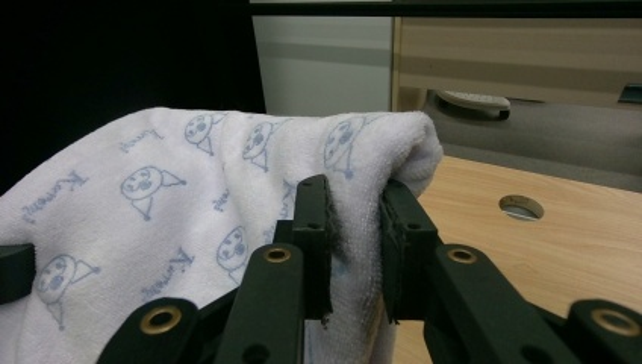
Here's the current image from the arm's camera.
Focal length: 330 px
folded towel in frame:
Yes
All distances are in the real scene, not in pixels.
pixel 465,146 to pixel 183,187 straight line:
1.63 metres
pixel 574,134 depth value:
1.58 metres
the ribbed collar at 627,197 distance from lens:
Ribbed collar not visible
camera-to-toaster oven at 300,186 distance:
Not found
